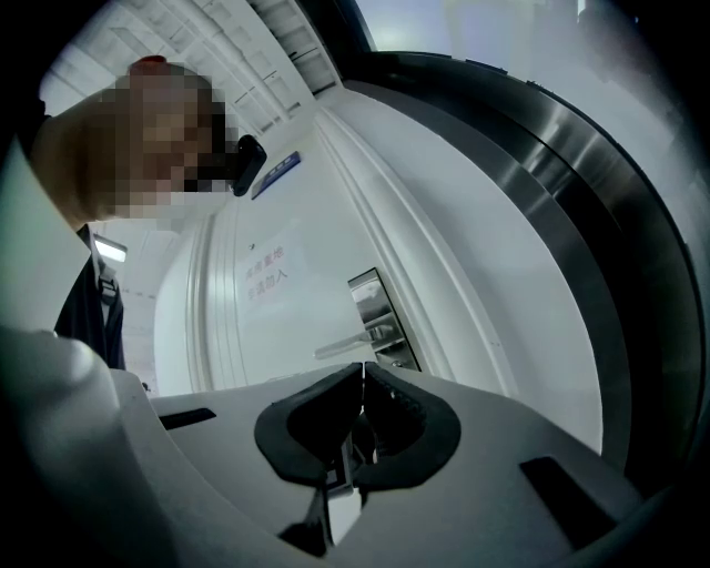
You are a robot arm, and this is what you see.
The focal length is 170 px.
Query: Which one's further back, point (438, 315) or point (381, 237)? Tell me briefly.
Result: Between point (381, 237) and point (438, 315), the one that lies farther from the camera is point (381, 237).
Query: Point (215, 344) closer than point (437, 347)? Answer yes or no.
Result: No.
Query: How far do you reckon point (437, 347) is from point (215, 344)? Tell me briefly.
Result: The estimated distance from point (215, 344) to point (437, 347) is 73.5 centimetres.
